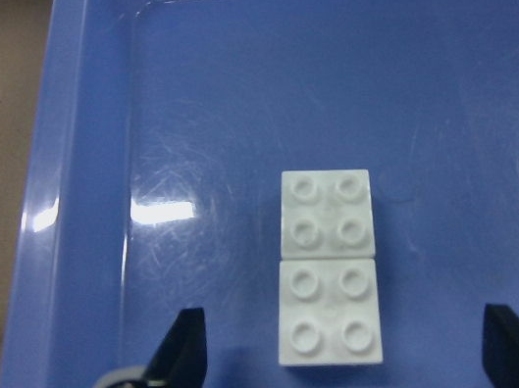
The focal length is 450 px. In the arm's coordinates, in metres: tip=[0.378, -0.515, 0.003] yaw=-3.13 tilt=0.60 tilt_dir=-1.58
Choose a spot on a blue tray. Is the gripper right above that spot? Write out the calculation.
Blue tray: at (438, 55)
Where the gripper would land: (342, 320)
Gap right in the image ≈ 0.051 m
Gap up in the image ≈ 0.117 m
Image right, in the arm's axes = (cos(yaw), sin(yaw)) = (cos(-3.13), sin(-3.13)) = (-1.000, -0.012)
Image up, in the arm's axes = (-sin(yaw), cos(yaw)) = (0.012, -1.000)
Move = gap right · image right + gap up · image up = 0.051 · (-1.000, -0.012) + 0.117 · (0.012, -1.000) = (-0.050, -0.118) m
New position = tip + move = (0.378, -0.515) + (-0.050, -0.118) = (0.328, -0.633) m
Length of the move = √((-0.050)² + (-0.118)²) = 0.128 m
Lined up (within 0.02 m)? 0.128 ≥ 0.02, so no
